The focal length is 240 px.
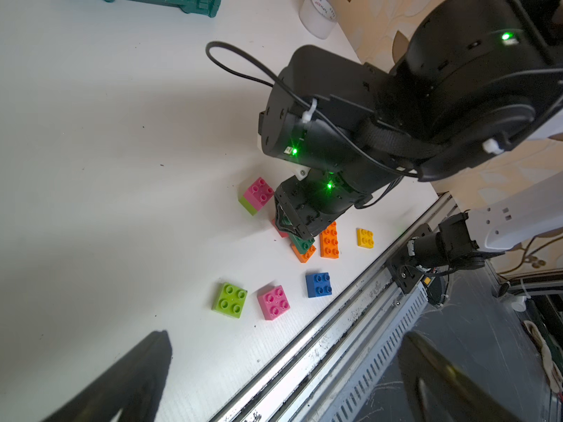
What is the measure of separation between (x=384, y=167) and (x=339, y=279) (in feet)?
0.84

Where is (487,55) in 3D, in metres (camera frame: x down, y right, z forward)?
(-0.075, 0.105, 0.119)

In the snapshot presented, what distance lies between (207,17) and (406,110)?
45.9 cm

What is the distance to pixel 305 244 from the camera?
13.02 inches

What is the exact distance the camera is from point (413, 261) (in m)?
0.47

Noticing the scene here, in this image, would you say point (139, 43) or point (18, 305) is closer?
point (18, 305)

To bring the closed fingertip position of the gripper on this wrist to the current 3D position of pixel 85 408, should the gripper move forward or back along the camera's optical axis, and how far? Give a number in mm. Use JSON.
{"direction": "back", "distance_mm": 37}

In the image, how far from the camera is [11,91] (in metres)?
0.26

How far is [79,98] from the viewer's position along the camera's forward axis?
0.29 meters

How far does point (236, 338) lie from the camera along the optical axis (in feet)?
0.95

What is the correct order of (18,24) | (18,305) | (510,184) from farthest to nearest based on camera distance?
(510,184), (18,24), (18,305)

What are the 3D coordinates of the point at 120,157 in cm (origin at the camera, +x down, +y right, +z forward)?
(-6.2, -19.9, 29.2)

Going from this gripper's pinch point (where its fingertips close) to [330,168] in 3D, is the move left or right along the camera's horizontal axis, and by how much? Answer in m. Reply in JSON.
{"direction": "right", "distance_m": 0.040}

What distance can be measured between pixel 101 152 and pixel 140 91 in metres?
0.11

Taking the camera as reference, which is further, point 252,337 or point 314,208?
point 252,337

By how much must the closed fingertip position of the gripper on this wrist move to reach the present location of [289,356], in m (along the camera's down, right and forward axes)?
(0.131, 0.009, 0.216)

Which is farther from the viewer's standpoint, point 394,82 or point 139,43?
point 139,43

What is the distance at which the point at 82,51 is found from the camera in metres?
0.31

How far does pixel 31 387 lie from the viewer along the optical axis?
20.1cm

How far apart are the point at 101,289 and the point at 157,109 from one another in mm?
231

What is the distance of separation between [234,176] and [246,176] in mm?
21

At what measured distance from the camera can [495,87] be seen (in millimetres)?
116

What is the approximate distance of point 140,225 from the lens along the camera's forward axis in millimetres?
278

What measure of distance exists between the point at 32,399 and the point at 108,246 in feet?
0.42

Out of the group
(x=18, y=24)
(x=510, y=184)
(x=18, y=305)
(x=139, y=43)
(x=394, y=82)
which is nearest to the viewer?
(x=394, y=82)

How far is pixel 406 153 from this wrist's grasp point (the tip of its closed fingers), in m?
0.14

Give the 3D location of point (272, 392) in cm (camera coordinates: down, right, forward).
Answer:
(20.8, -1.1, 28.7)
